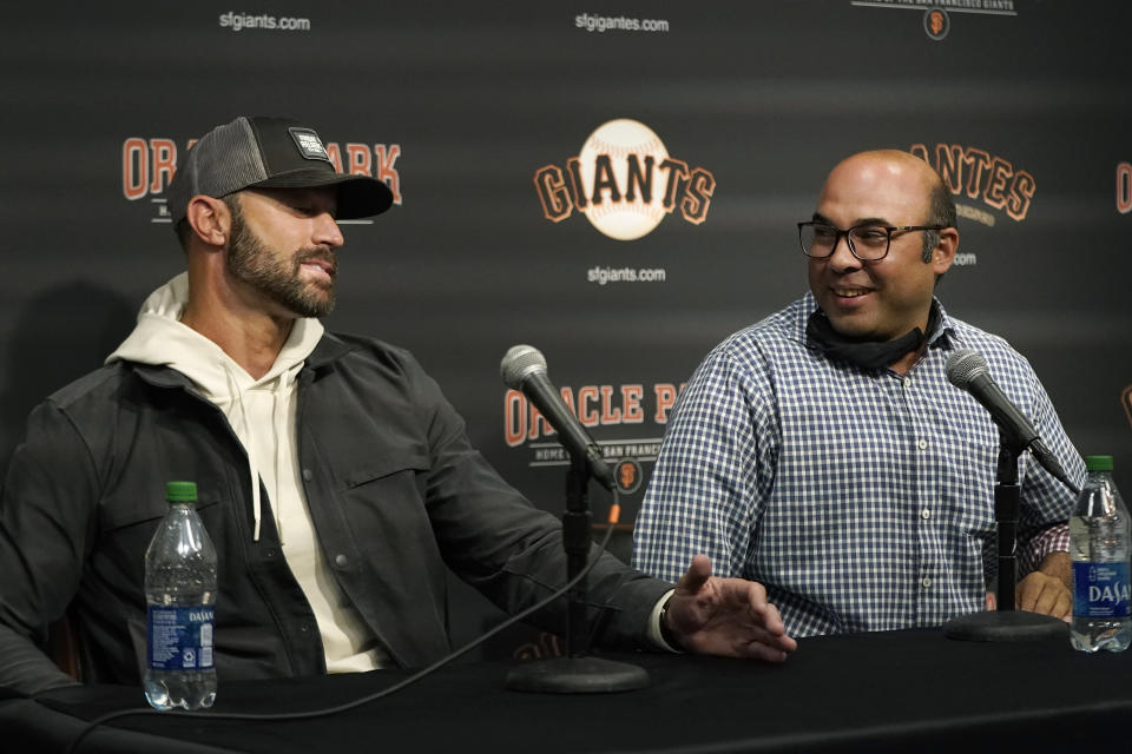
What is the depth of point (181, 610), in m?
3.410
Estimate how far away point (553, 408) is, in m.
3.430
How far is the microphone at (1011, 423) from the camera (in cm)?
373.2
